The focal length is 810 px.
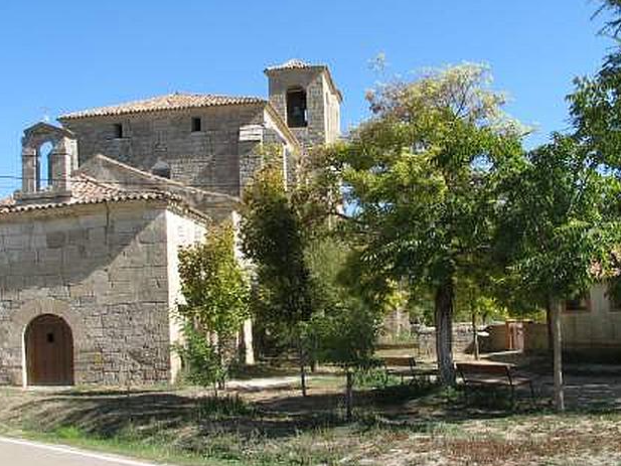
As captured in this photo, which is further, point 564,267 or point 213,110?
point 213,110

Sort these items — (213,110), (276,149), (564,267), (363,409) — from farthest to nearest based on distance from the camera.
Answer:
(213,110), (276,149), (363,409), (564,267)

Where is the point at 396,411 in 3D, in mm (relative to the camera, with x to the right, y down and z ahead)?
(1552, 3238, 14847)

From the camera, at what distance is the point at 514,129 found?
24.5 meters

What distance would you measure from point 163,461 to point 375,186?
21.5 feet

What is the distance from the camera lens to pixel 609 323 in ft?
84.5

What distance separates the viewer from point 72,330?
2149 centimetres

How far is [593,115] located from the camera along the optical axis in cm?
1293

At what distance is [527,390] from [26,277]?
43.9 ft

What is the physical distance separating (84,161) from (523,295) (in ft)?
72.2

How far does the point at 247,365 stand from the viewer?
87.1 feet

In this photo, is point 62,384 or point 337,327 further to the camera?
point 62,384

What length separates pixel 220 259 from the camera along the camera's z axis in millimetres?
18141

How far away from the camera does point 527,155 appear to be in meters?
13.5

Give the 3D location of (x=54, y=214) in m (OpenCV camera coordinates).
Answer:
(-6.96, -0.49, 21.75)

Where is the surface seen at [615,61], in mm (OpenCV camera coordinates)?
(6574, -3695, 17624)

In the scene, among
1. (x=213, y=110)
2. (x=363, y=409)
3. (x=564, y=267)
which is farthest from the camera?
(x=213, y=110)

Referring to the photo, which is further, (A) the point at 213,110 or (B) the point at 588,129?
(A) the point at 213,110

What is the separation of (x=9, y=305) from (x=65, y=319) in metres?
1.80

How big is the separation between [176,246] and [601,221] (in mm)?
12203

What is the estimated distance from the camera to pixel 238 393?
18754 millimetres

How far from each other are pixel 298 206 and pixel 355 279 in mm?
2374

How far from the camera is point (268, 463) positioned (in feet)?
37.9
